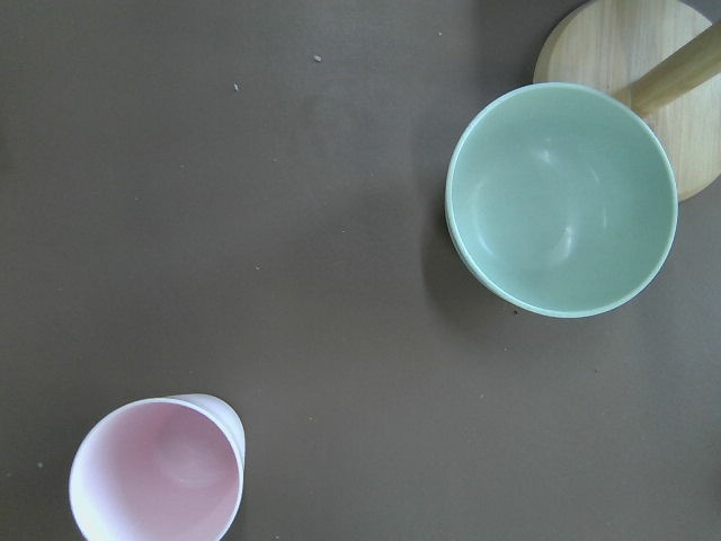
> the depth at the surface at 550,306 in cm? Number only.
29.3
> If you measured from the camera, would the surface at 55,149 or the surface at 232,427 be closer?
surface at 232,427
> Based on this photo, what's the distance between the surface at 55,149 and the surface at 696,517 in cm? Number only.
47.6
